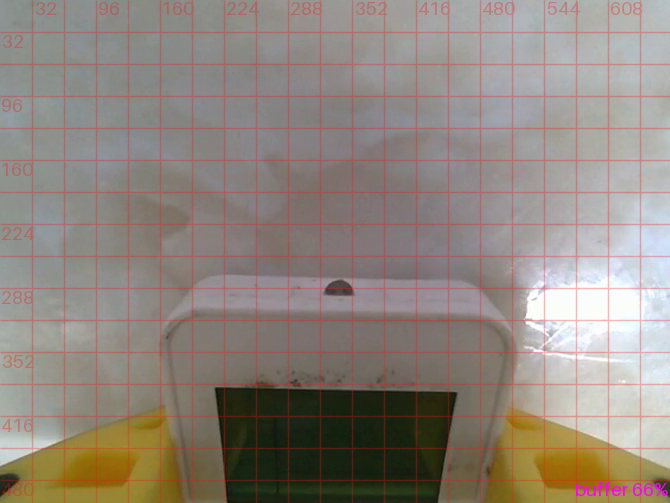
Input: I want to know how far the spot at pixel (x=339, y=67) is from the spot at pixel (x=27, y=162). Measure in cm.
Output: 5.2 cm.
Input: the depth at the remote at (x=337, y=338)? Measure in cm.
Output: 6.7 cm.
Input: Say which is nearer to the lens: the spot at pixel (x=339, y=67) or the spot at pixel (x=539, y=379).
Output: The spot at pixel (x=339, y=67).
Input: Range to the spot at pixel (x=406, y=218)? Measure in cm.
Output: 7.8 cm.
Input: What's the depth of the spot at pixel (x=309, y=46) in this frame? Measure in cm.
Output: 6.8 cm.
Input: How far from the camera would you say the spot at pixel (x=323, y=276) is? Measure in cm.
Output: 8.1 cm.
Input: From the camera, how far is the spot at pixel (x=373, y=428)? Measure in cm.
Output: 7.3 cm.
